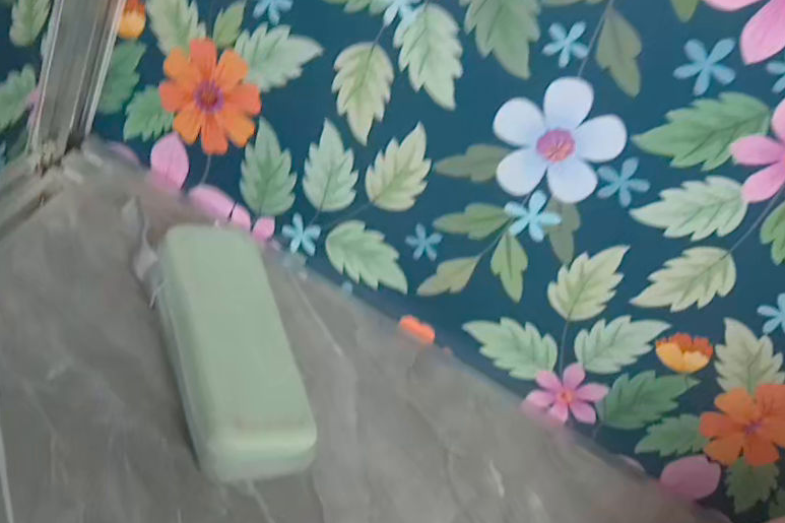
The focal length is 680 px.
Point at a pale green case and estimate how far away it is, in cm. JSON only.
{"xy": [253, 430], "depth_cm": 37.7}
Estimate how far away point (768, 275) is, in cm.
48.5
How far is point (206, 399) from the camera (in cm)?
38.1
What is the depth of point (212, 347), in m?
0.404
